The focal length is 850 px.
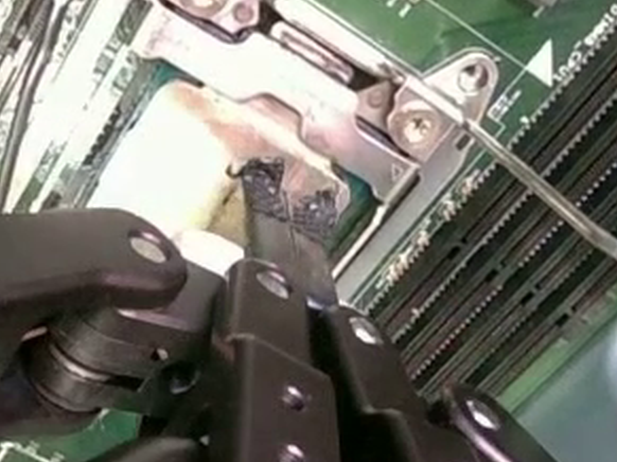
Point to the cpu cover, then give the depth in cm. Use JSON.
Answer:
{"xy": [316, 54], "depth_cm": 15.5}

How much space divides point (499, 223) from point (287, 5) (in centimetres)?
6.4

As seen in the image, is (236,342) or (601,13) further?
(601,13)

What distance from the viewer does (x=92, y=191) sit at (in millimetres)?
162

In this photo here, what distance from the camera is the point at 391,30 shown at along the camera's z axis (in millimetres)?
159

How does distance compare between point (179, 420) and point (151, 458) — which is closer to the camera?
point (151, 458)

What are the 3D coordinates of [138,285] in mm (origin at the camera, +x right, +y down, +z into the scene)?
(-21, 7, 105)

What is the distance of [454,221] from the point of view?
0.18 m

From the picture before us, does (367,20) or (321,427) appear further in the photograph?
(367,20)

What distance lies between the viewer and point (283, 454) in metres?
0.08

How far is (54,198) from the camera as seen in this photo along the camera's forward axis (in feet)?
0.54

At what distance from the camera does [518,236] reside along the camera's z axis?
17.7cm

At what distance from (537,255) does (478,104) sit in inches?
1.45

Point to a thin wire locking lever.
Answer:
(601, 244)

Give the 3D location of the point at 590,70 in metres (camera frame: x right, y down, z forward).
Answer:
(0.052, -0.029, 0.166)

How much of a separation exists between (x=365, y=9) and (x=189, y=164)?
0.04 m

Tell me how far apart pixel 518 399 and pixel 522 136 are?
0.213 feet

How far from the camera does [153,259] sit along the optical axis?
0.11 metres

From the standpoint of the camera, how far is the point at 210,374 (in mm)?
100
